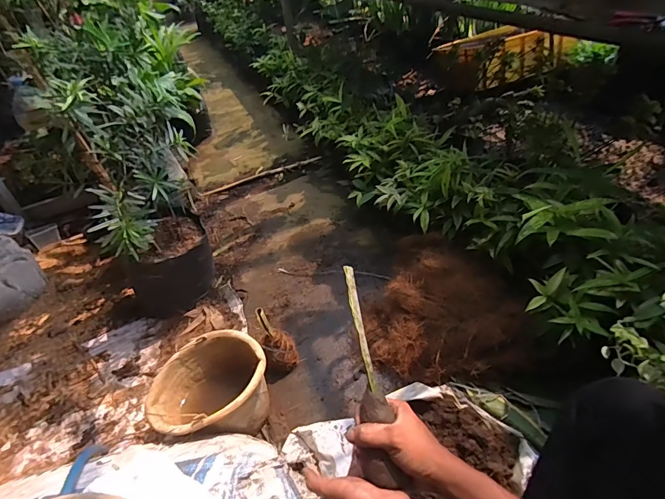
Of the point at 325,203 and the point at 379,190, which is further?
the point at 325,203

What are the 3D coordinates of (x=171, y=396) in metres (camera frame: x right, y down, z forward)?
(-0.351, 0.321, 0.851)

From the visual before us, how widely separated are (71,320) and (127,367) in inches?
12.95

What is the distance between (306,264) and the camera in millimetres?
1210

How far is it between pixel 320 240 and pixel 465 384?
2.247ft

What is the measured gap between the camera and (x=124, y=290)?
127.8 cm

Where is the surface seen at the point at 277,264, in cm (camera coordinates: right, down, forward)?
(-17.7, 4.7, 123.4)

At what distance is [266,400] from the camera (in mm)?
850

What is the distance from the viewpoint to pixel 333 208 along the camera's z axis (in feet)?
4.602

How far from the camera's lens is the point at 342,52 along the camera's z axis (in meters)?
1.680

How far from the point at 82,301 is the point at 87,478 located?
77.6cm

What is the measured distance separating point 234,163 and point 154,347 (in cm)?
94.6

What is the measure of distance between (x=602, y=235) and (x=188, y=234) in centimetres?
100.5

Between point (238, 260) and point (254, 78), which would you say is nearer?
point (238, 260)

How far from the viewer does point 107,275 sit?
1366 millimetres

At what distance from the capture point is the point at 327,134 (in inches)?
57.55

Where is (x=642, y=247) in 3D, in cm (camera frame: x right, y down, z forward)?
(58.0, -0.4, 72.5)

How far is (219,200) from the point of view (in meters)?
1.649

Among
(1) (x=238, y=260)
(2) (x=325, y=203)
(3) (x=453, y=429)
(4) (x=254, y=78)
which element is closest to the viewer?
(3) (x=453, y=429)

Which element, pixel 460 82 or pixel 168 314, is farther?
pixel 460 82

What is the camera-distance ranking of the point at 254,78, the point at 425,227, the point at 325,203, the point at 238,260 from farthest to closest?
the point at 254,78, the point at 325,203, the point at 238,260, the point at 425,227

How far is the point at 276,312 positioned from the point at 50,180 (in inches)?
57.49

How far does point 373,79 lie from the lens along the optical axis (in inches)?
65.00
